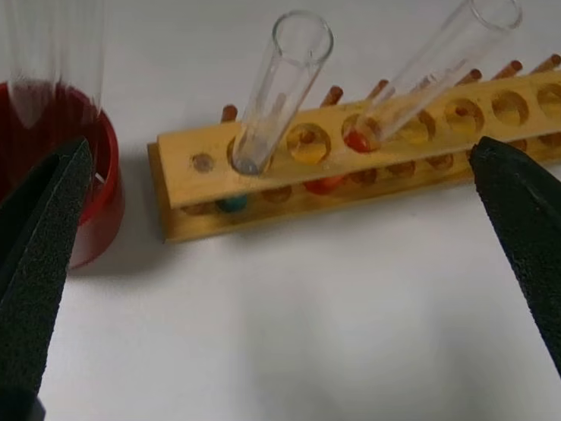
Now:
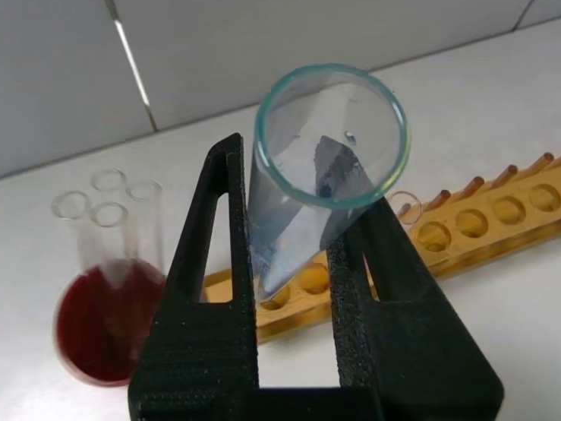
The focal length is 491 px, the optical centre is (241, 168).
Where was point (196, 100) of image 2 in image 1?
out of view
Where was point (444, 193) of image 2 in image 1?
[477, 70]
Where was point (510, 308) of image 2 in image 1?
hidden
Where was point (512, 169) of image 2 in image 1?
[559, 56]
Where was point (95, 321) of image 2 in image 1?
out of view
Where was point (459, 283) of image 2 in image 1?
[460, 197]
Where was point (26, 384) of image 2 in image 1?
out of view
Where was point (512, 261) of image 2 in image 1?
hidden
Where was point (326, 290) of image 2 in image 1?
[321, 162]
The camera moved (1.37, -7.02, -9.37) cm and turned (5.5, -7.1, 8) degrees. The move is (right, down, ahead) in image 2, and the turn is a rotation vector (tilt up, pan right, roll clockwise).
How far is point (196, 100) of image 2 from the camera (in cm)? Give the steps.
In image 1: out of view, so can't triangulate
Depth by eye ≈ 47.4 cm
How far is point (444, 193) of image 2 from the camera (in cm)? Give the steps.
In image 1: (477, 70)
Lens distortion: small
With the camera's turn undone = (477, 70) rotated by (-5.5, 7.1, -8) degrees = (538, 75)
Shift in y = 75 − 193 = -118 px
Pixels from centre = 75 − 168 = -93 px
Depth = (focal length × move down − pixels from centre × move ahead) ÷ shift = (491 × (-7.02) − (-93) × (-9.37)) ÷ (-118) = (-3446.82 − 871.41) ÷ (-118) = -4318.23 ÷ (-118) = 36.6 cm
